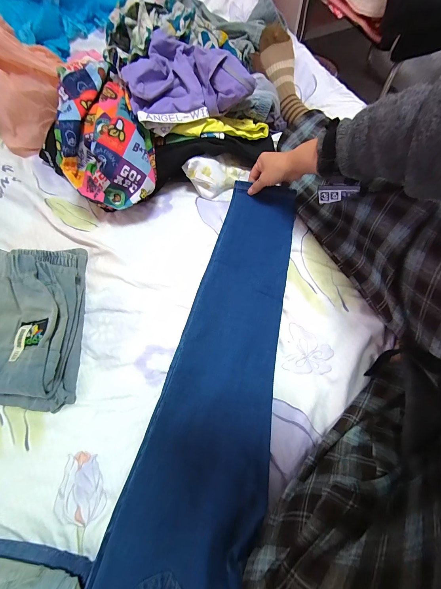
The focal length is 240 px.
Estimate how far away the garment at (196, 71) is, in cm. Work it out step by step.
Opposite edges: (121, 78), (254, 79)
Actual span ≈ 25.6 cm
Apparent span = √((254 - 121)² + (79 - 78)²) = 133 px
Distance = focal length · actual span / apparent span = 240 · 25.6 / 133 = 46.2 cm
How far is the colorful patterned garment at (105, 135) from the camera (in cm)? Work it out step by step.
Opposite edges: (61, 69), (138, 202)
Actual span ≈ 30.3 cm
Apparent span = √((138 - 61)² + (202 - 69)²) = 154 px
Distance = focal length · actual span / apparent span = 240 · 30.3 / 154 = 47.2 cm
